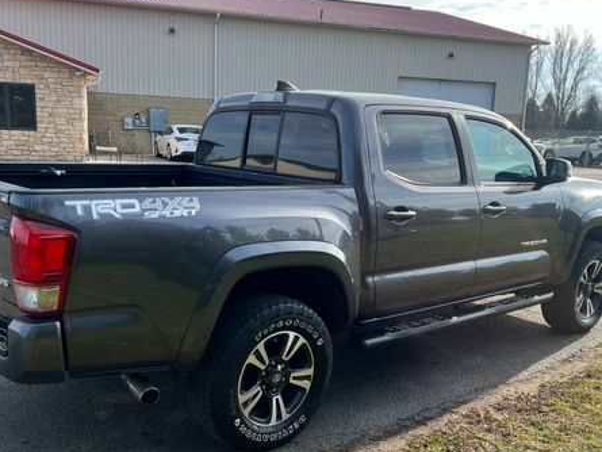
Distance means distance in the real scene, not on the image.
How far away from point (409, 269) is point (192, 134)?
22163mm

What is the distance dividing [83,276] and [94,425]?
1.38 metres

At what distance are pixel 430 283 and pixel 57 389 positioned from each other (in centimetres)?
255

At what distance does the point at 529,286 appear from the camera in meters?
5.33

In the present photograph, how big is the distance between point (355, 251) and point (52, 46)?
27735mm

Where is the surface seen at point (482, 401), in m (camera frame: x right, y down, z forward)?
(1.21, 1.17, 4.39)

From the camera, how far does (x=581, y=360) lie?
17.2 feet

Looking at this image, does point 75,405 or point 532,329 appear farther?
point 532,329

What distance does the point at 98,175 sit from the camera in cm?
498

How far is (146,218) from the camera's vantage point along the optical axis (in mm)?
3013

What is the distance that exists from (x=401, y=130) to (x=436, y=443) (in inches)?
77.0

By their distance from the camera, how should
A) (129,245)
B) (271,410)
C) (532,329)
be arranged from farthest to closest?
(532,329) → (271,410) → (129,245)

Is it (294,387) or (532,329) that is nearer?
(294,387)

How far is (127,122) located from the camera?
2930 cm

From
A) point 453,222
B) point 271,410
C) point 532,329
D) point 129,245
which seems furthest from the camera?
point 532,329

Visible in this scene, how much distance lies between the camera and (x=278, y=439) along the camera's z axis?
143 inches

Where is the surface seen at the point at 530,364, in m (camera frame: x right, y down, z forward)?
(1.79, 1.08, 5.15)

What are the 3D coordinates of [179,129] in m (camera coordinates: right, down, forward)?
(-4.82, -3.81, 26.62)

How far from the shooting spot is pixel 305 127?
14.2 feet

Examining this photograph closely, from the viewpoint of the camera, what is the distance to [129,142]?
29581 mm

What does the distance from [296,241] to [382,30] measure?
31.8m

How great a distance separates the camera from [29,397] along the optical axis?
4183mm

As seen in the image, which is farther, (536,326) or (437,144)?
(536,326)
